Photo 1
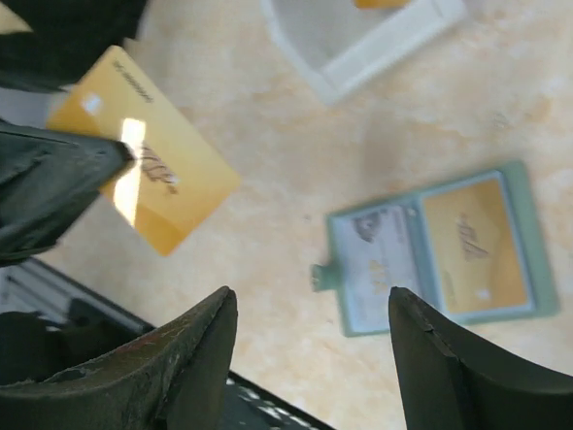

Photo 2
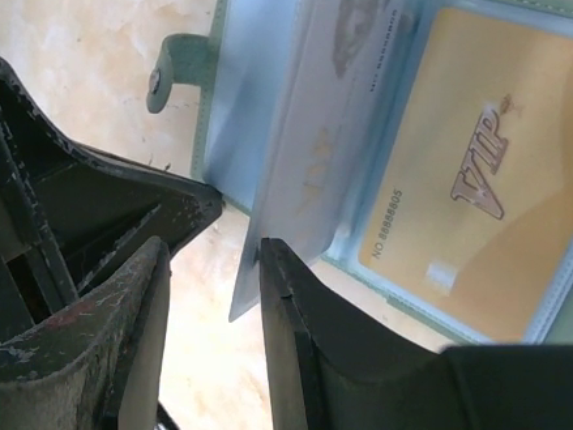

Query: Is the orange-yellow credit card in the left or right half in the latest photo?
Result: right
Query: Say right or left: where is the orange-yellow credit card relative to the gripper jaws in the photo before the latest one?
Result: left
